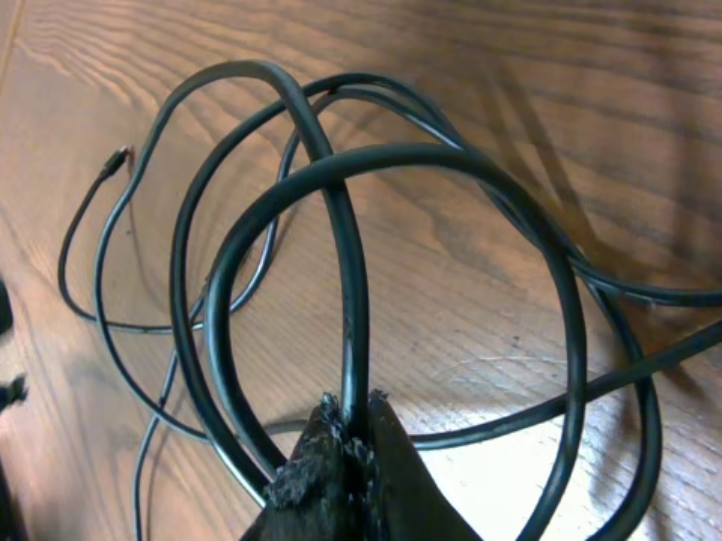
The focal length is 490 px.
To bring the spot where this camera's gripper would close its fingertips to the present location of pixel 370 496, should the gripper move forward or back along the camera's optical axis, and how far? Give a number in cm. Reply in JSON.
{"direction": "back", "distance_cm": 3.1}

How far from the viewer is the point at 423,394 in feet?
0.59

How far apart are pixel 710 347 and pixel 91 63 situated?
512mm

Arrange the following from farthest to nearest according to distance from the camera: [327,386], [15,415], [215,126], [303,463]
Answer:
[15,415], [215,126], [327,386], [303,463]

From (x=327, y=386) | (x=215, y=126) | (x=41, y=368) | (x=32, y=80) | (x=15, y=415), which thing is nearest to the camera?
(x=327, y=386)

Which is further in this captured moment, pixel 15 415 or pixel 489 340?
pixel 15 415

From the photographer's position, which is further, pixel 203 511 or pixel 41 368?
pixel 41 368

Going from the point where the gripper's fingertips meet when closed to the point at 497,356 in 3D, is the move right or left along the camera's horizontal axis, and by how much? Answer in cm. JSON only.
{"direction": "right", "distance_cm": 5.0}

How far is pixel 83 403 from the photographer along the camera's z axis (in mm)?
364

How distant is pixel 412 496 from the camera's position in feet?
0.20

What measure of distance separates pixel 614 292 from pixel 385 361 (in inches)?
3.39

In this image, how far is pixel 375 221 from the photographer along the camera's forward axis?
0.20m

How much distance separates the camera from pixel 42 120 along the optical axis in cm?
51.6

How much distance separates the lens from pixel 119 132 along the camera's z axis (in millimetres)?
381

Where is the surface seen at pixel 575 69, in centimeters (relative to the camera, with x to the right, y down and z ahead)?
(7.0, -6.5, 16.1)

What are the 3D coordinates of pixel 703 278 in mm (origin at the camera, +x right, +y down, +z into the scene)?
(91, 2, 133)

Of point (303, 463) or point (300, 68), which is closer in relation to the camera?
point (303, 463)

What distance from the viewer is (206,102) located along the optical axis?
0.30 meters

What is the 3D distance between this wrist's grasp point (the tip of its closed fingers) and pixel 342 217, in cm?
4.5

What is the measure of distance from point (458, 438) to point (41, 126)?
1.849 feet

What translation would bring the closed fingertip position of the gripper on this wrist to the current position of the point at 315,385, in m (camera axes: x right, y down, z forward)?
(-0.016, 0.016, 0.121)

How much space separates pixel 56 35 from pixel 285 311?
1.653ft

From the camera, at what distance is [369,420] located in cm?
8.4

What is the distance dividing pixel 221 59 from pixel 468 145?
192 millimetres

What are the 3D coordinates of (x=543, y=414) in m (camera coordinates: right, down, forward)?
(0.053, 0.042, 0.145)

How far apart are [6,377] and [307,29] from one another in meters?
0.48

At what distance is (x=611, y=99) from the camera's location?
153 millimetres
